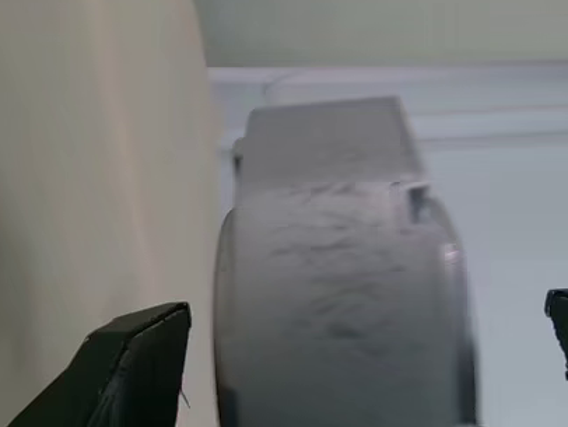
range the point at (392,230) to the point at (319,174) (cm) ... 2
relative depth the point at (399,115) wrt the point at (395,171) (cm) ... 2
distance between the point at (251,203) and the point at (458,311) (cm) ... 4
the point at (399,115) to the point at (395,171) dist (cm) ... 3
